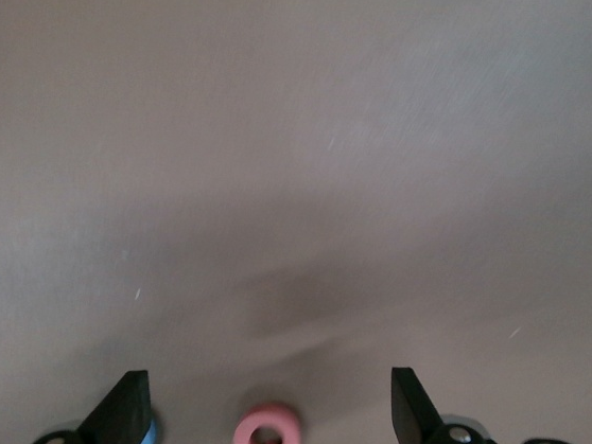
<question>Depth reading at the surface at (353,161)?
[a] 4.7 centimetres
[b] 19.4 centimetres
[c] 12.1 centimetres
[d] 7.6 centimetres</question>
<answer>[b] 19.4 centimetres</answer>
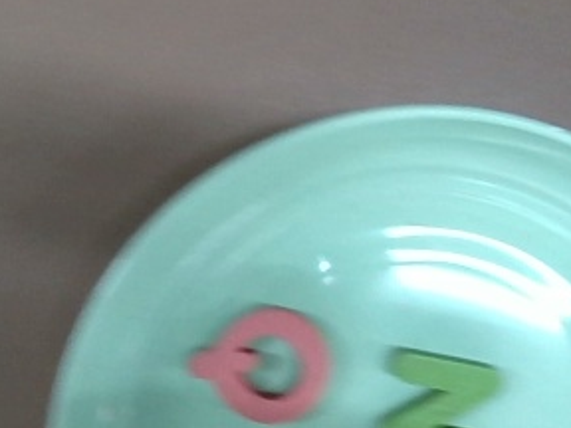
<question>Depth reading at the surface at (308,183)?
[a] 11.7 centimetres
[b] 20.3 centimetres</question>
<answer>[b] 20.3 centimetres</answer>
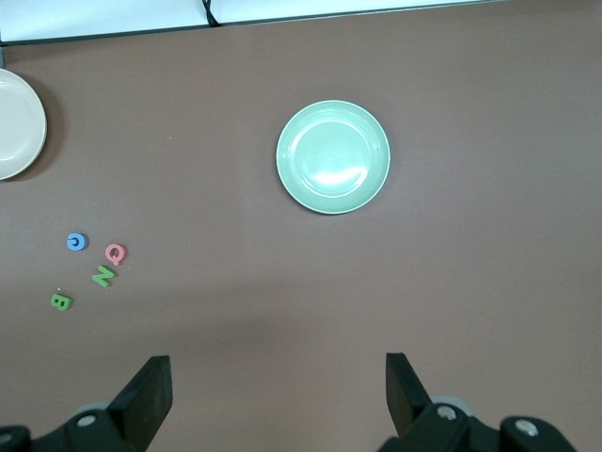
<question>Depth reading at the surface at (268,427)?
[a] 65.8 centimetres
[b] 234.1 centimetres
[c] 153.3 centimetres
[d] 100.4 centimetres</question>
<answer>[a] 65.8 centimetres</answer>
